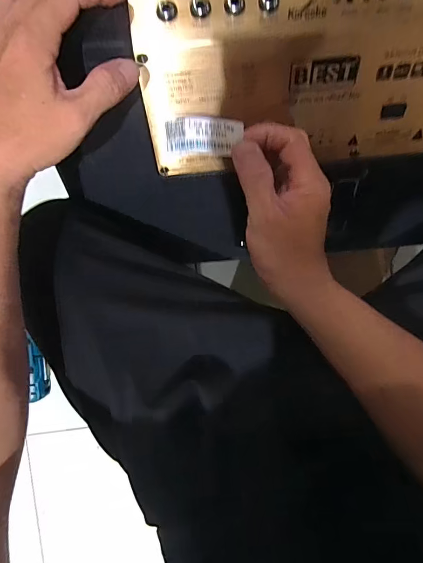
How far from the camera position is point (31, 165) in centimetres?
24.4

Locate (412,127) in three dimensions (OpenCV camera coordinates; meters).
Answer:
(0.184, -0.141, 0.331)

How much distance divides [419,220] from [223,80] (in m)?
0.26

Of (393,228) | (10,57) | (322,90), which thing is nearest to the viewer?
(10,57)

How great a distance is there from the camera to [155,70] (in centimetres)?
28.3

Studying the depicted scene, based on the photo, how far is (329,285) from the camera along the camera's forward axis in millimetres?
268

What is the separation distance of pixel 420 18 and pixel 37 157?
0.29m

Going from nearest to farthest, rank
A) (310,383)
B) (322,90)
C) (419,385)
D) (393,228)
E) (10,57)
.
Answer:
(10,57) → (419,385) → (322,90) → (310,383) → (393,228)

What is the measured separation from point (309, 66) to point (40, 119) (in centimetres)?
20.6

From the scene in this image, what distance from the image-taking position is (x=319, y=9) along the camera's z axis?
10.42 inches

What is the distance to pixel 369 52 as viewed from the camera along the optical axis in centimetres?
28.0

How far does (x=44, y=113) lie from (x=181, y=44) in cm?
12.0

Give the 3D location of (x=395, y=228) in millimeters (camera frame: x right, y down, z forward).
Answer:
(203, -59, 399)

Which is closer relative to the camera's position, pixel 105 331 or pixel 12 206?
pixel 12 206

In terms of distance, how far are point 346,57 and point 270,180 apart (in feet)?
0.39

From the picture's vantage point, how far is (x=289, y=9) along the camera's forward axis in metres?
0.26

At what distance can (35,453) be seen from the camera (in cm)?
76.1

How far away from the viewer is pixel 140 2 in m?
0.26

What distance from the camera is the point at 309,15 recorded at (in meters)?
0.27

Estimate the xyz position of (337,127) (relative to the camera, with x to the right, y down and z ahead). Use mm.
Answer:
(113, -139, 326)

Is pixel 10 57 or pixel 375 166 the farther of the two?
pixel 375 166

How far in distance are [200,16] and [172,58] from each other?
0.114ft
